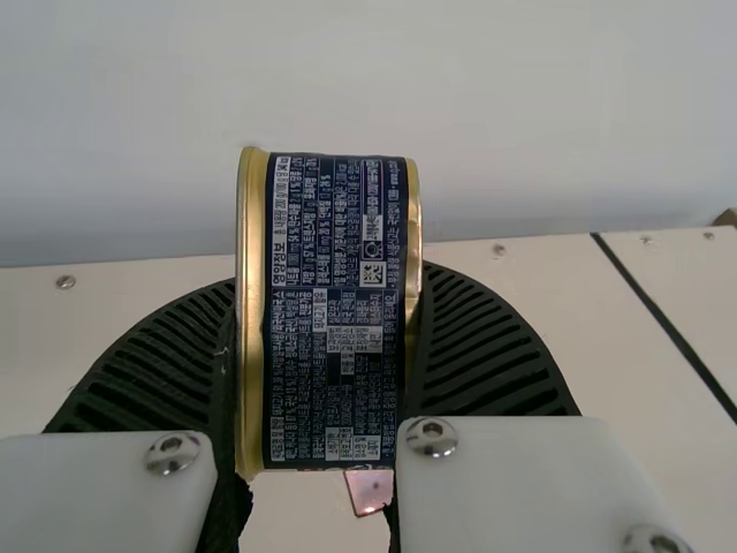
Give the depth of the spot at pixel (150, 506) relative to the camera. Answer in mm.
59 millimetres.
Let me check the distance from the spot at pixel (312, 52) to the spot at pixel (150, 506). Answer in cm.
35.9 centimetres.
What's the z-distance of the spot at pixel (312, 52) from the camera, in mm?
355 millimetres.
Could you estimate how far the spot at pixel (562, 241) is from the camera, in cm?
56.1 centimetres.
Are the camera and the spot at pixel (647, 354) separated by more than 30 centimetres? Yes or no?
Yes.
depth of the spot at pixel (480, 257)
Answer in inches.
20.2 inches.
